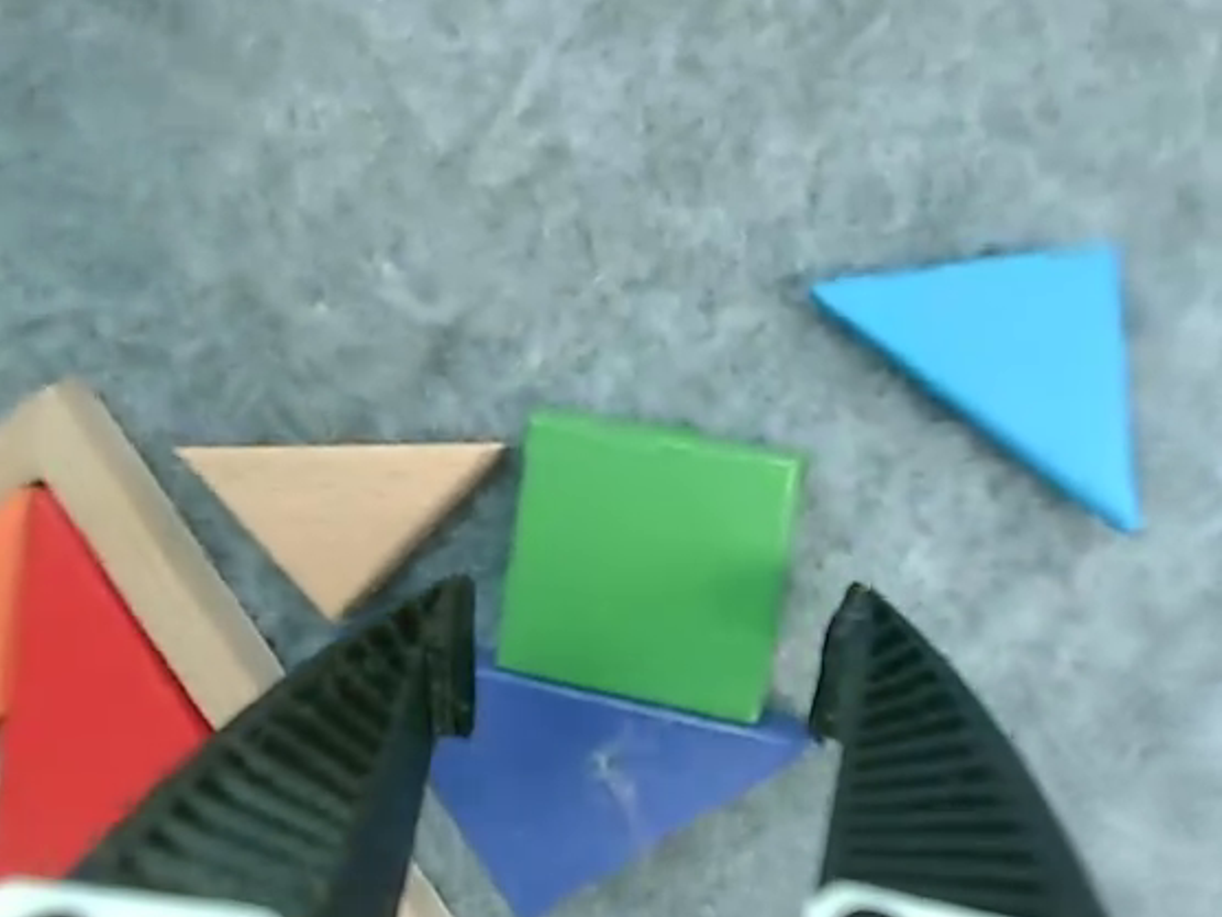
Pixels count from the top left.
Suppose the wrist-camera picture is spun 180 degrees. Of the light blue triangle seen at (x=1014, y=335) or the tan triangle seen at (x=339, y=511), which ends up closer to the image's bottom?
The light blue triangle
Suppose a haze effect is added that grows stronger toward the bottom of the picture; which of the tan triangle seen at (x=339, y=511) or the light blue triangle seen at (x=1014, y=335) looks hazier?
The tan triangle
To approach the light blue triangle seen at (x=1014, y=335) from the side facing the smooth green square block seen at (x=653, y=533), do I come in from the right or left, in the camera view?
Left
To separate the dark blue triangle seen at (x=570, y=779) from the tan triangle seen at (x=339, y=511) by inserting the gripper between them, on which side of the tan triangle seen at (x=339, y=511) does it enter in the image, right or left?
Right
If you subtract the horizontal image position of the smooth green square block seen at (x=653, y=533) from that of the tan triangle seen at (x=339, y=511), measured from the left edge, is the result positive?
No
